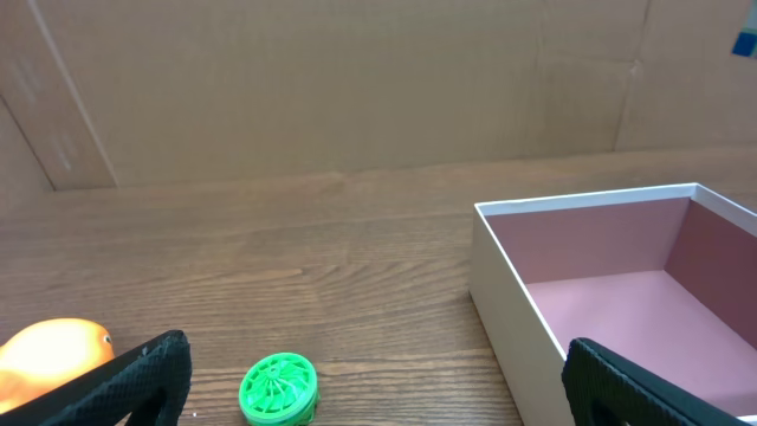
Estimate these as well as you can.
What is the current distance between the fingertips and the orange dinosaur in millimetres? That's about 283 millimetres.
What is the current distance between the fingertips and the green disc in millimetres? That's about 183 millimetres.
